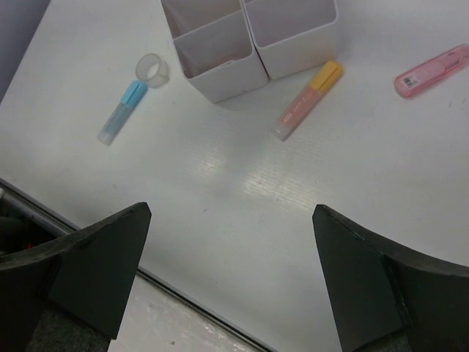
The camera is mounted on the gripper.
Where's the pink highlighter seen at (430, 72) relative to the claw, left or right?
right

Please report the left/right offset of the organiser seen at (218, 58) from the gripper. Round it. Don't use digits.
left by one inch

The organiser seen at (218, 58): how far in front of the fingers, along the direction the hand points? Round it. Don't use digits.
eleven inches

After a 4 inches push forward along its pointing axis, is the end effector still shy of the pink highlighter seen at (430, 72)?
yes

